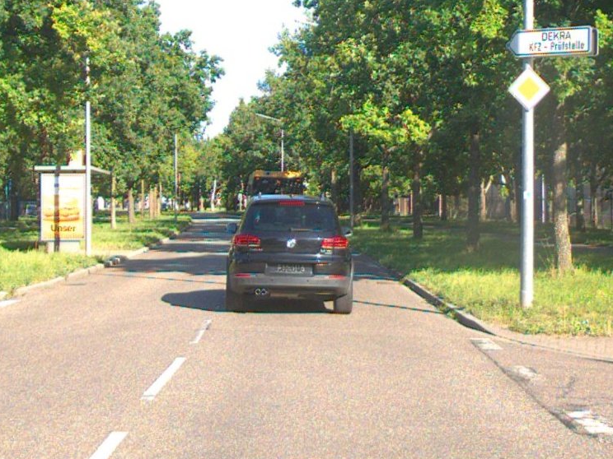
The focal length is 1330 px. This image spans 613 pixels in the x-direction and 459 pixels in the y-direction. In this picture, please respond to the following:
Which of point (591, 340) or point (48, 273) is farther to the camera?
point (48, 273)

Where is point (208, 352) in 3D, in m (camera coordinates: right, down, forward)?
(-1.03, 1.22, 13.96)

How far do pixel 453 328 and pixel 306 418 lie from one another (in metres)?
7.77

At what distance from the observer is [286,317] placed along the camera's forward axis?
18.5 metres

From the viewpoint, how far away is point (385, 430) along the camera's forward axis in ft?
30.1

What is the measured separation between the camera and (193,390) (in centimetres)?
1109

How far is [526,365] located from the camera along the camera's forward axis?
1325 cm

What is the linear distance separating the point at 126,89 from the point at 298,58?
18.6 metres

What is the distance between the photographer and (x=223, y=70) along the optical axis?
77.9 metres

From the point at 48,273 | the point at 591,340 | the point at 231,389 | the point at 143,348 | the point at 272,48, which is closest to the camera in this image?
the point at 231,389

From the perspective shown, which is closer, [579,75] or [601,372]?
[601,372]

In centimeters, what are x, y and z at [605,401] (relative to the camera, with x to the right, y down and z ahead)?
(240, 132, 1064)

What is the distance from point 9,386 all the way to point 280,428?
3.34 metres

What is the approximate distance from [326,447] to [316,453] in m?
0.13

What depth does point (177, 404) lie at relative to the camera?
1028 cm

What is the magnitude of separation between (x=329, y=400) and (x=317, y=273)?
760 centimetres

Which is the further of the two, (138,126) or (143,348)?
(138,126)

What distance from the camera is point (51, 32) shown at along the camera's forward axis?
31219 mm

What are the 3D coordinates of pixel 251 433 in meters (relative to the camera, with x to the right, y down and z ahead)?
(-0.37, 1.32, 9.04)

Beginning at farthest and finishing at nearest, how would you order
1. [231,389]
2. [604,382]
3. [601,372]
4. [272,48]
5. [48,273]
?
1. [272,48]
2. [48,273]
3. [601,372]
4. [604,382]
5. [231,389]

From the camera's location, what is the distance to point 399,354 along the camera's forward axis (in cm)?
1415

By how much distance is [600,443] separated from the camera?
8.82m

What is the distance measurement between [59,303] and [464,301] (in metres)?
6.36
